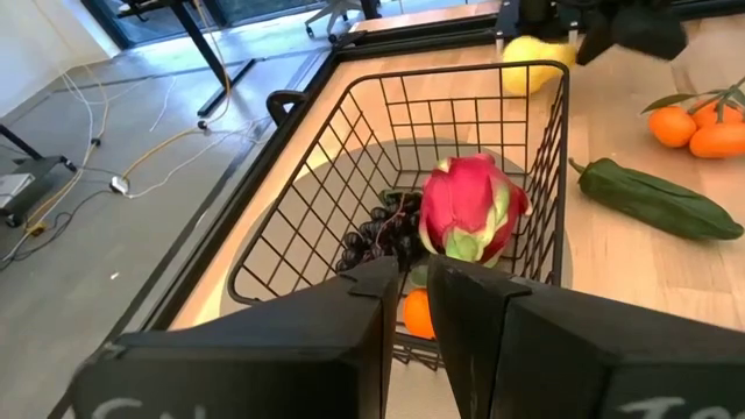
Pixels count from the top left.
Query: Does the fruit at pixel (x=671, y=121) fit in 3 centimetres of space side to side?
Result: No.
Query: How far is the black basket at pixel (x=394, y=128) to the fruit at pixel (x=671, y=121) (cm)?
Result: 35.3
Query: Quick one: depth of the fruit at pixel (x=671, y=121) (cm)?
Result: 40.3
